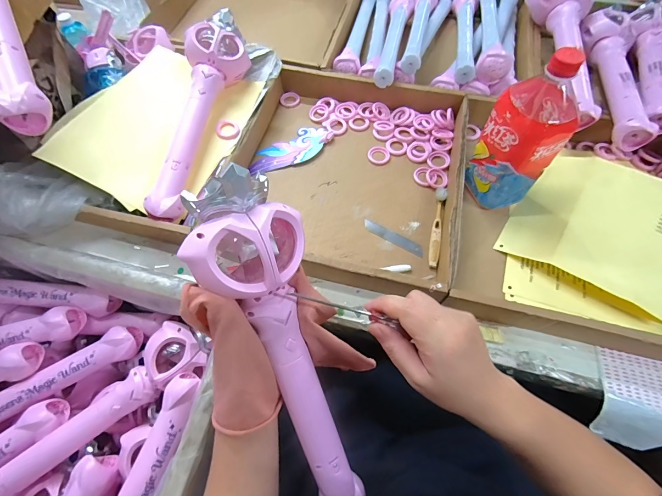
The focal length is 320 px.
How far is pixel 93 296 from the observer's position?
0.48 m

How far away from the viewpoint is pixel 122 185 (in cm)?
47.4

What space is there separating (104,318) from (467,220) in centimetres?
58.6

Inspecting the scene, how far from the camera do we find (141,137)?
20.45 inches

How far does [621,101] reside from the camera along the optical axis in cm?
50.6

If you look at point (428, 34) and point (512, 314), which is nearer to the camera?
point (512, 314)

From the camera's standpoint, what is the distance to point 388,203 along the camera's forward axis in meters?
0.52

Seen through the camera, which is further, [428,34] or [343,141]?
[428,34]

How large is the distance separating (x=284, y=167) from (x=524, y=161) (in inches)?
13.95

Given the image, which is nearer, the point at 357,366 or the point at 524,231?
the point at 357,366

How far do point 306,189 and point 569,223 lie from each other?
38.9 centimetres

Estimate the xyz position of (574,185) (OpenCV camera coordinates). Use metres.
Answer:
(0.357, -0.091, 0.476)

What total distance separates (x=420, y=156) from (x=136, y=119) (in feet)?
1.55

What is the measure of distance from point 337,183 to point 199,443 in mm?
402

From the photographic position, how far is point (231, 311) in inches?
10.27

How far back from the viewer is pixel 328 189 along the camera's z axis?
53.6cm

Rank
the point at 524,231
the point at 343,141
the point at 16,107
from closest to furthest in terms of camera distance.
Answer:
the point at 16,107 → the point at 524,231 → the point at 343,141

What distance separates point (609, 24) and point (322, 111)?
537 millimetres

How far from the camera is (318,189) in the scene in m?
0.54

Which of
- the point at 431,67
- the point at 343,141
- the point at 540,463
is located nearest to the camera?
the point at 540,463

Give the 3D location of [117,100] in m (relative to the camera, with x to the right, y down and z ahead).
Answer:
(-0.348, -0.241, 0.530)

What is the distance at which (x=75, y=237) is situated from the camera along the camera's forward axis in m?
0.52

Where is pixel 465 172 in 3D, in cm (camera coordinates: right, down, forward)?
(21.3, -11.9, 51.2)
